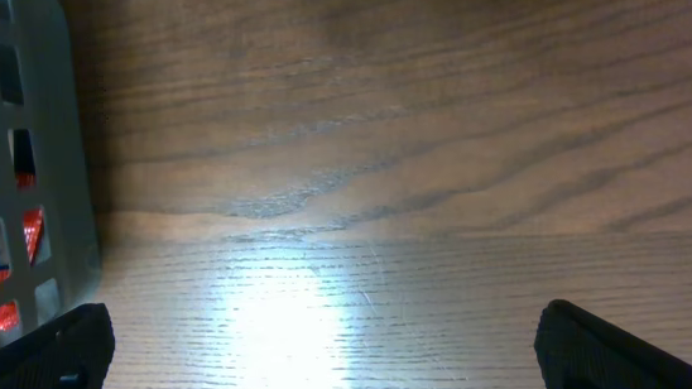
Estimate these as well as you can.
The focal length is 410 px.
pixel (351, 149) distance to camera	20.5 centimetres
pixel (428, 169) z distance from camera	20.2 centimetres
viewer distance to pixel (494, 253)	20.5 centimetres
pixel (61, 356) depth (from camera)	6.5 centimetres
Euclidean pixel (255, 177)–pixel (61, 356)	15.3 centimetres
depth reading for pixel (255, 177)	21.4 centimetres
3D dist pixel (239, 301) to pixel (494, 253)	13.8 centimetres
